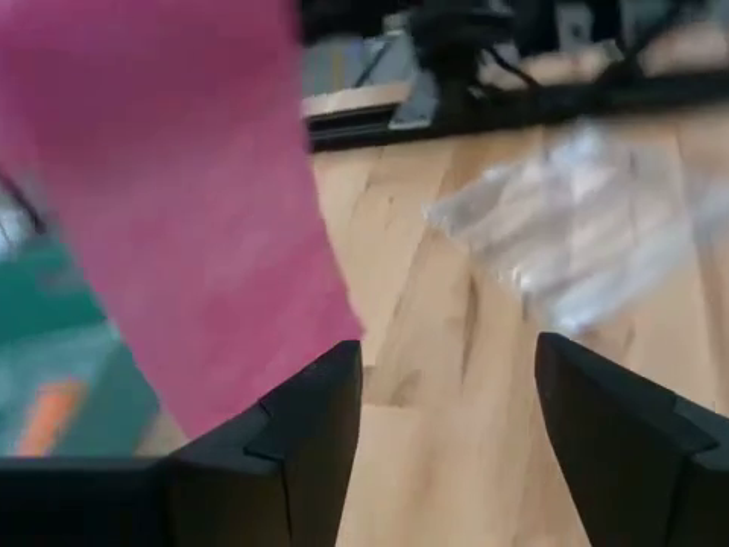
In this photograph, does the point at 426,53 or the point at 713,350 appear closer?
the point at 713,350

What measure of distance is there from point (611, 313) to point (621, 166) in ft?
0.572

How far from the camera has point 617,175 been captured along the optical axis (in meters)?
0.423

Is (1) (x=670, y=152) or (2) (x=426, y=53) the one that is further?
(2) (x=426, y=53)

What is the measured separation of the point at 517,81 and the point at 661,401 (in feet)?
1.873

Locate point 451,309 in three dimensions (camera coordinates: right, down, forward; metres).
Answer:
(0.069, 0.028, 0.383)

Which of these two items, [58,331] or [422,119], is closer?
[58,331]

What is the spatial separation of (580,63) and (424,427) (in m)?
0.495

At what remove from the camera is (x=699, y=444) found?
0.187 ft

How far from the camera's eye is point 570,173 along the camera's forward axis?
0.446 metres

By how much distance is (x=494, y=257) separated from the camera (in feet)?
1.329

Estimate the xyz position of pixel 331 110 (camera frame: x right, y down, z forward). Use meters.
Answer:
(-0.047, -0.241, 0.734)

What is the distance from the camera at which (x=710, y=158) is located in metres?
0.397

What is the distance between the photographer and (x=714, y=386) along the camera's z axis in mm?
266

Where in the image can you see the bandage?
(157,198)

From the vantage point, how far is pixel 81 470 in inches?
1.41

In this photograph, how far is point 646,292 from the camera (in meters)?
0.327

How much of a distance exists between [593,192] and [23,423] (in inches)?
19.91
